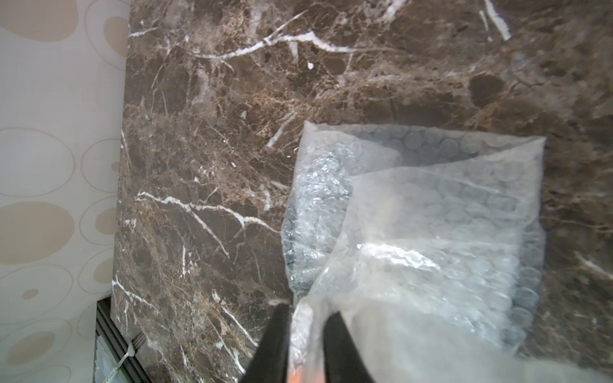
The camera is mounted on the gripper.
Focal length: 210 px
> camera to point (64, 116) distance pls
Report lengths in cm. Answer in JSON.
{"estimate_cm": 35.3}
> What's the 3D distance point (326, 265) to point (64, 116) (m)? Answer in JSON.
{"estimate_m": 0.487}
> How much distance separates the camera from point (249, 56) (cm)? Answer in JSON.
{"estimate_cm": 21.2}
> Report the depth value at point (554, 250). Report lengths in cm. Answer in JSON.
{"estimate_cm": 11.3}
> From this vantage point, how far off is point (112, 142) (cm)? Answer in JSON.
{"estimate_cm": 41.4}
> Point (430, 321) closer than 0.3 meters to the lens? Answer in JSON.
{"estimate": true}
